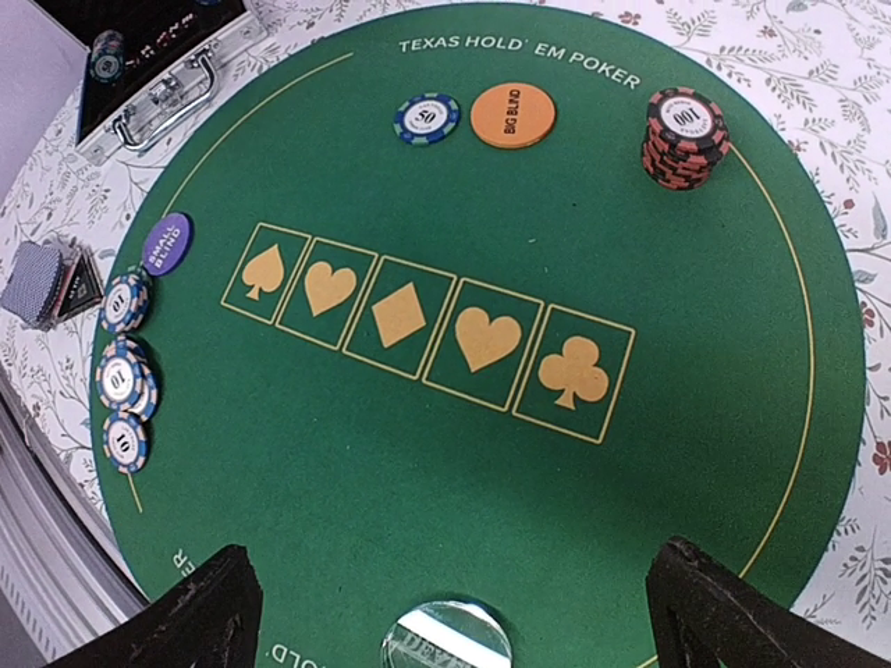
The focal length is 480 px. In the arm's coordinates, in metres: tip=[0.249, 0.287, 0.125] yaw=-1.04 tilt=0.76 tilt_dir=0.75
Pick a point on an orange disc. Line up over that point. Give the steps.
Orange disc: pixel (515, 114)
Where the gripper would land: (506, 521)
Gap right in the picture ≈ 0.019 m
Gap up in the picture ≈ 0.215 m
Picture right, in the arm's axes = (cos(yaw), sin(yaw)) = (cos(-1.04), sin(-1.04)) = (0.506, -0.862)
Picture up, in the arm's axes = (-sin(yaw), cos(yaw)) = (0.862, 0.506)
Move = gap right × picture right + gap up × picture up = 0.019 × (0.506, -0.862) + 0.215 × (0.862, 0.506) = (0.195, 0.092) m
New position = tip + move = (0.249, 0.287) + (0.195, 0.092) = (0.444, 0.379) m
Length of the move = √(0.195² + 0.092²) = 0.216 m
Lined up already (within 0.02 m)? 0.216 ≥ 0.02, so no
